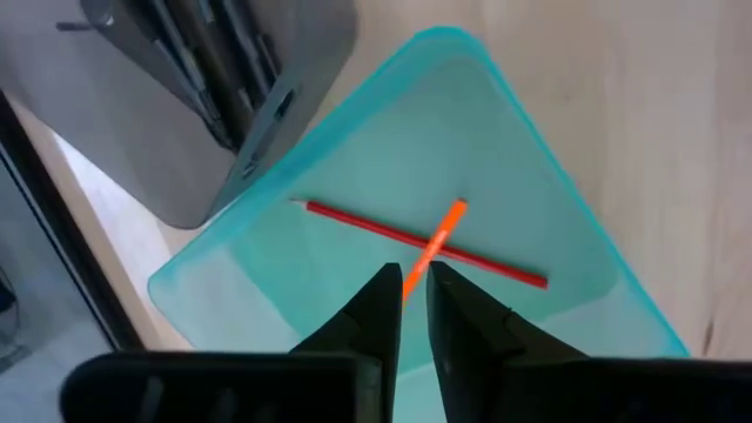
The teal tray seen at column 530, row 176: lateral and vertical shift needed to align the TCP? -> Right by 7.5 centimeters / up by 0.3 centimeters
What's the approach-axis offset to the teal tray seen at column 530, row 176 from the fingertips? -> 11.3 centimeters
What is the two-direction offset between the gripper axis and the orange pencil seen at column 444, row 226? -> Right by 3.1 centimeters / down by 3.4 centimeters
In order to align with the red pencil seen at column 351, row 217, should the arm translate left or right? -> Left
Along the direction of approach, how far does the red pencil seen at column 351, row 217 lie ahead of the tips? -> 14.8 centimeters
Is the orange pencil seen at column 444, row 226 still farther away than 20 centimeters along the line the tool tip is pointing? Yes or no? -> No
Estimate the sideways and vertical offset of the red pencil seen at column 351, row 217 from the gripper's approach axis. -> Left by 3.0 centimeters / down by 3.5 centimeters
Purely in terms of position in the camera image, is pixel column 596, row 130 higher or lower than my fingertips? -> Higher
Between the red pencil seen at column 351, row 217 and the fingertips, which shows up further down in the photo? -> The fingertips
